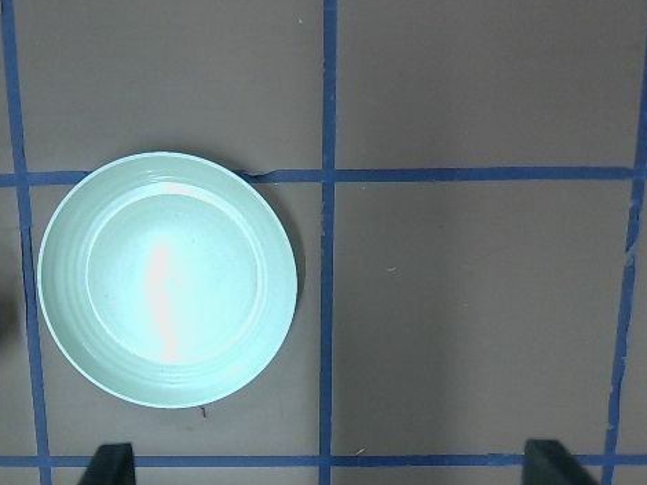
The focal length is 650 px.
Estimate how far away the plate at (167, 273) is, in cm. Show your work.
Actual span ≈ 19.7 cm
Edges: (49, 221), (282, 338)
Apparent span = √((282 − 49)² + (338 − 221)²) = 261 px
Distance = focal length × actual span ÷ apparent span = 650 × 19.7 ÷ 261 = 49.1 cm
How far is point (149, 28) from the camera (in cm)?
47.6
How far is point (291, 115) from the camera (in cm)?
48.7
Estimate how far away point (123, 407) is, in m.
0.536
